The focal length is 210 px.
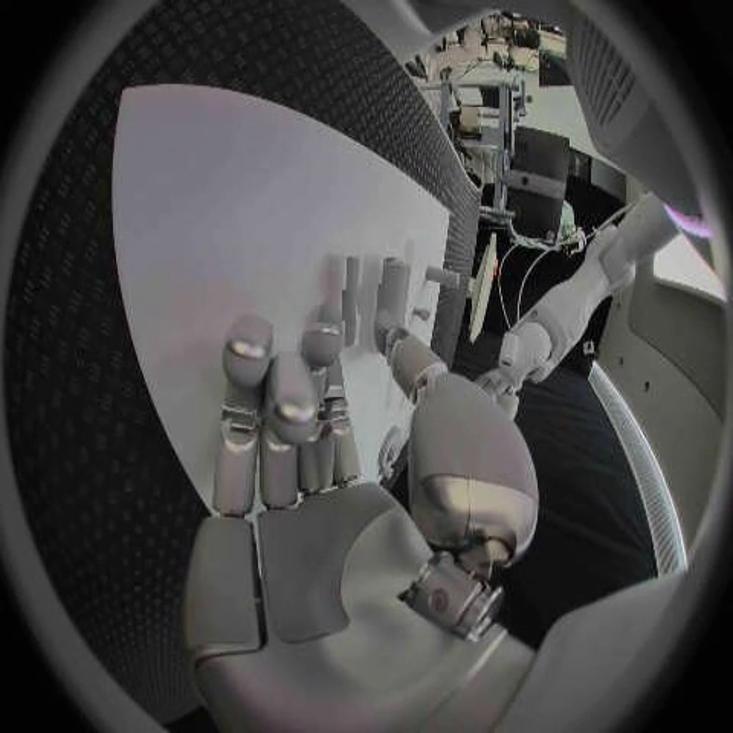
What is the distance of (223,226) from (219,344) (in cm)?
4.4

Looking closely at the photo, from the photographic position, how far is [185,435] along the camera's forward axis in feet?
0.252

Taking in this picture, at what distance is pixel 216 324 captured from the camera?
80 millimetres

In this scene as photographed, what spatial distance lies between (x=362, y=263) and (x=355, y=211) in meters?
0.033

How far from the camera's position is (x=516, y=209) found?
83.0 centimetres

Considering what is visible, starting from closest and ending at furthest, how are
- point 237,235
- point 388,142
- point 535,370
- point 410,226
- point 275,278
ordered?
point 237,235 < point 275,278 < point 388,142 < point 410,226 < point 535,370

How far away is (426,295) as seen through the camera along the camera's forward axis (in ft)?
0.944

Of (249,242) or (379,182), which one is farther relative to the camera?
(379,182)

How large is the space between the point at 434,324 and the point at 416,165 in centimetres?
23.4

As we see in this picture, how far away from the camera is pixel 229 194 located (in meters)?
0.067

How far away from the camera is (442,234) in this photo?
0.285 m

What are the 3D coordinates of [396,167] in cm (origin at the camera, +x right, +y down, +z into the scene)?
(3.3, -14.9, 15.6)

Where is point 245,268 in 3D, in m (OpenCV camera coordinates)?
(-0.056, -0.037, 0.084)

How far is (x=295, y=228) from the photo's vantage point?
0.099m

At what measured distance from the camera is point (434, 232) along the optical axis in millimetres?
254

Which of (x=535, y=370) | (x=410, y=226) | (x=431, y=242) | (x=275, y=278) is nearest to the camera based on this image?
(x=275, y=278)

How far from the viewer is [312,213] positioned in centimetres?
10.4

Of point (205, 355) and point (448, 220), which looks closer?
point (205, 355)

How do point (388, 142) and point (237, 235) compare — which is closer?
point (237, 235)

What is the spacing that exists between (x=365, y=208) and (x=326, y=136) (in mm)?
53

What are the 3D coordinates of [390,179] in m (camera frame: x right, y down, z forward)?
(0.025, -0.129, 0.149)

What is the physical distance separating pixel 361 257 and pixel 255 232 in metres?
0.084

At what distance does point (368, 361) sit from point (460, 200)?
0.358 m
